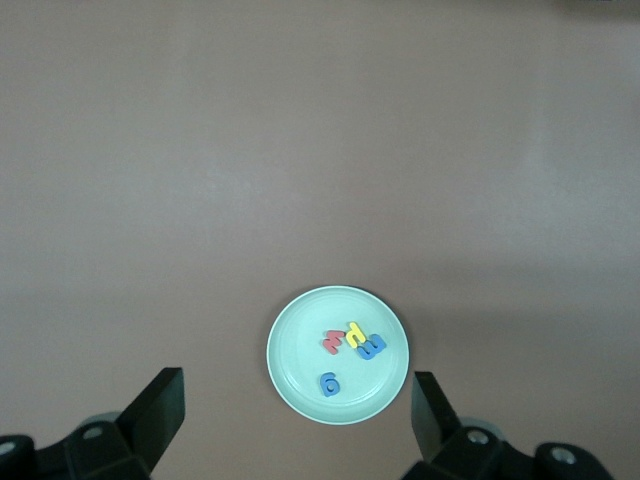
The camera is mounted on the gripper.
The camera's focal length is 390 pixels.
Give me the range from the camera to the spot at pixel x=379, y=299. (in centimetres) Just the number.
56.2
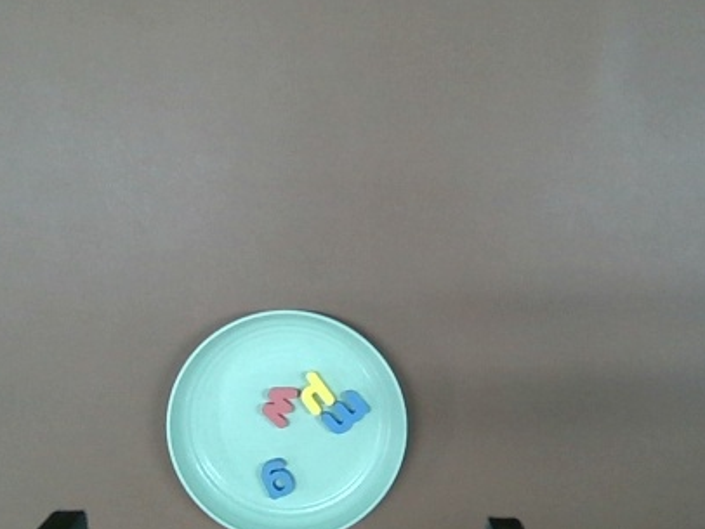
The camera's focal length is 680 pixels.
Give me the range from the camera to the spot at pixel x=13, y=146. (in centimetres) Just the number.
55.5
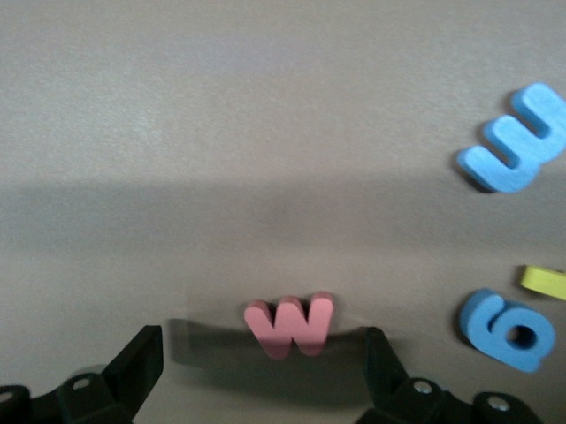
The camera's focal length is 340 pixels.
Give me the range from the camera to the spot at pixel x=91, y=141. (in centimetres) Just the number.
14.2
